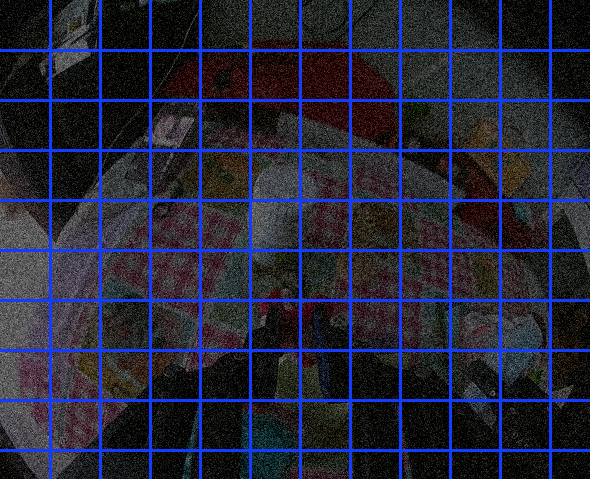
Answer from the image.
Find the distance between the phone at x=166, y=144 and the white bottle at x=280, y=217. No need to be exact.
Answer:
9 inches
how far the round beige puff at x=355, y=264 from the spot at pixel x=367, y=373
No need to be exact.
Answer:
7 inches
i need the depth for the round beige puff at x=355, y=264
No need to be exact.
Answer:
10 inches
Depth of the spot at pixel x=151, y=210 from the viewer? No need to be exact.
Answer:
9 inches
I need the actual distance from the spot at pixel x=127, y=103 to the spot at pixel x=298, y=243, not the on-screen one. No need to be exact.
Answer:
19 inches
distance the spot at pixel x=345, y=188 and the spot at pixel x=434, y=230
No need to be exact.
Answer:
6 inches
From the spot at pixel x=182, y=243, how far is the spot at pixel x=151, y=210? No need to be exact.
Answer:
3 inches
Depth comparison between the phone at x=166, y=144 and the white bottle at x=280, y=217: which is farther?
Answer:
the phone
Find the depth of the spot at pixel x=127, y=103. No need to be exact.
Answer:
12 inches
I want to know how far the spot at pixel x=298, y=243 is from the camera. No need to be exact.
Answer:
8 inches
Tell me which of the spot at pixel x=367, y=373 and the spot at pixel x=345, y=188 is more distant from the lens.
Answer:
the spot at pixel x=345, y=188
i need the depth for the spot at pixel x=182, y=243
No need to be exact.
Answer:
9 inches
